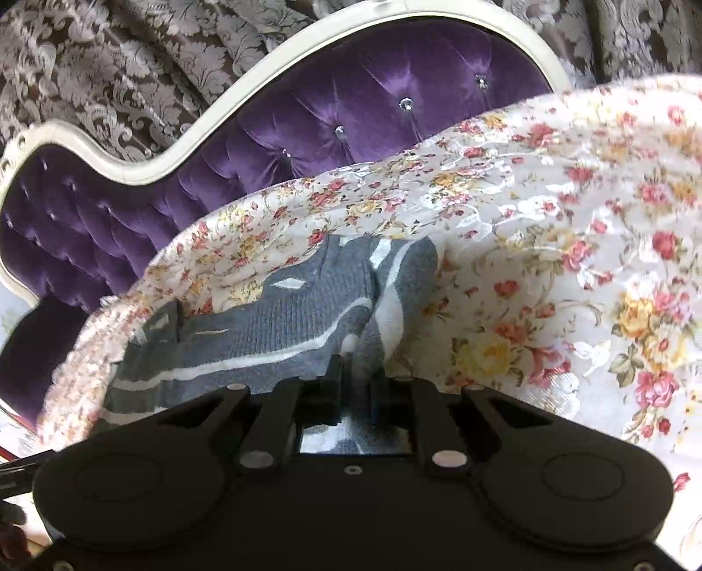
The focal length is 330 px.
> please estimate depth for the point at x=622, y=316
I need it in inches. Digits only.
5.2
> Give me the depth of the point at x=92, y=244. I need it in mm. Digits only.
600
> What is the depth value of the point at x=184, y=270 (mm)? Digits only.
461
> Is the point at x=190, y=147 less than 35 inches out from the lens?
yes
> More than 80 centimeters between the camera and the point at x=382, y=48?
no
